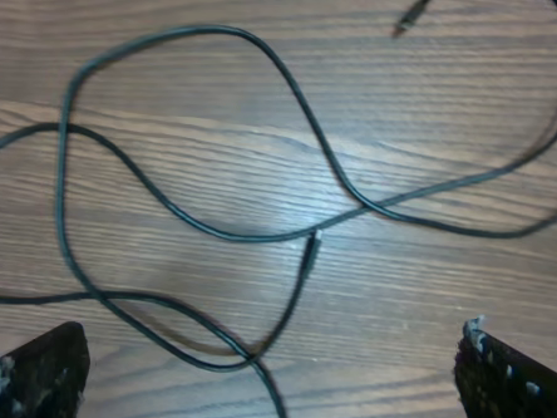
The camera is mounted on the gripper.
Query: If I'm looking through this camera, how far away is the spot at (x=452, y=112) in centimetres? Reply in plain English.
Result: I'd estimate 31.0 cm.
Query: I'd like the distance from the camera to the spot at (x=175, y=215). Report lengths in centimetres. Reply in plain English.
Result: Somewhere near 28.9 cm.
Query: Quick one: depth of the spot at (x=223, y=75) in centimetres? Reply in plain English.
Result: Maybe 30.1 cm.
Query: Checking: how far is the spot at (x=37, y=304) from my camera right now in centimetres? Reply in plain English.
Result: 27.8 cm from the camera.
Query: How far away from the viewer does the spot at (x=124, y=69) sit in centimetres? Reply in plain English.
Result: That's 29.7 cm.
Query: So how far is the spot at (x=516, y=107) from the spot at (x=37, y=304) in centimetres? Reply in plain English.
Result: Best guess: 38.0 cm.
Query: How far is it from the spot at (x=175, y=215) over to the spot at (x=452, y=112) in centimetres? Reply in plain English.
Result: Just about 22.1 cm.
